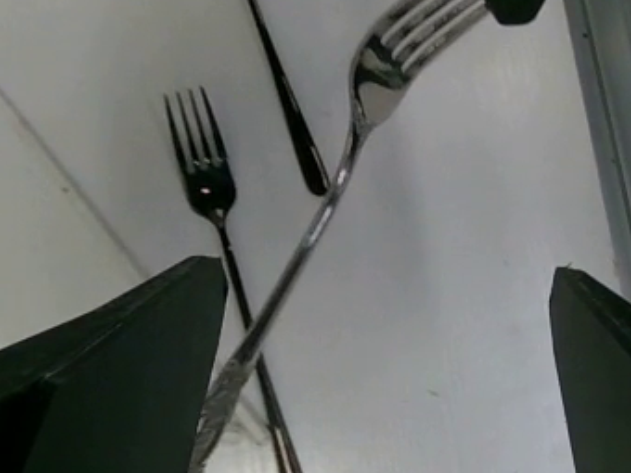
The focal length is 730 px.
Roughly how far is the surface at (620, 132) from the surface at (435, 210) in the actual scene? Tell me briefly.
approx 11.3cm
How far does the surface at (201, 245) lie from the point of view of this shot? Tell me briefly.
About 35.0cm from the camera.
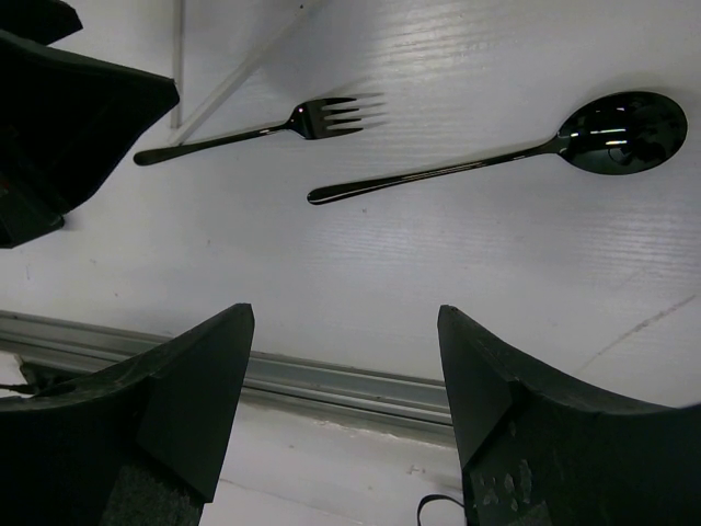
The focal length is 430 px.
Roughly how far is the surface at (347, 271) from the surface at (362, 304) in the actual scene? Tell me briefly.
approx 2.8cm
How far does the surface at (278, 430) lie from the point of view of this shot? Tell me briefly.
About 42.3cm from the camera.
